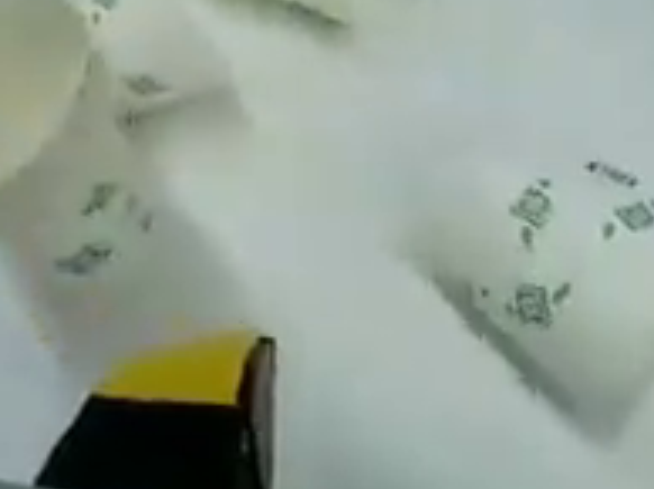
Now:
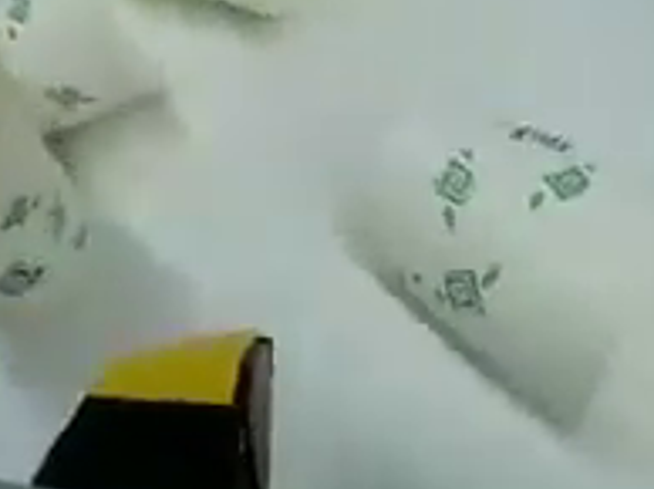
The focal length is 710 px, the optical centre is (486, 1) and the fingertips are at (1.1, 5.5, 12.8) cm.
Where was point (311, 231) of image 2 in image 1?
[374, 237]
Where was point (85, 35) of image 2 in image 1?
[166, 26]
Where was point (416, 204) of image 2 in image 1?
[491, 223]
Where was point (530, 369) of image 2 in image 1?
[582, 383]
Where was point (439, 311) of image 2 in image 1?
[506, 324]
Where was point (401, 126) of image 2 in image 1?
[469, 144]
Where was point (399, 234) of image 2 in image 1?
[470, 249]
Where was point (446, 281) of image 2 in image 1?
[517, 296]
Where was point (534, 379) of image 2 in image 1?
[584, 392]
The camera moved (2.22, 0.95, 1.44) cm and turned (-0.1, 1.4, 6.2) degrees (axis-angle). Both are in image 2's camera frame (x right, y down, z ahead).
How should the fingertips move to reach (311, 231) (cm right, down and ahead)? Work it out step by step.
Match in image 1: (374, 237)
Lens distortion: too large to triangulate
Estimated depth ≈ 22.3 cm
Right of the camera ≈ -5.8 cm
Down from the camera ≈ 7.7 cm
Offset = (right, down, depth) − fingertips = (-5.8, 7.7, 22.3) − (1.1, 5.5, 12.8) = (-6.9, 2.2, 9.5) cm
Between the fingers? no
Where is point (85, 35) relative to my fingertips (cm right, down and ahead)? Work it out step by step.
Match in image 1: (166, 26)
Lens distortion: too large to triangulate
Estimated depth ≈ 21.6 cm
Right of the camera ≈ -13.7 cm
Down from the camera ≈ 1.2 cm
Offset = (right, down, depth) − fingertips = (-13.7, 1.2, 21.6) − (1.1, 5.5, 12.8) = (-14.8, -4.3, 8.8) cm
Between the fingers? no
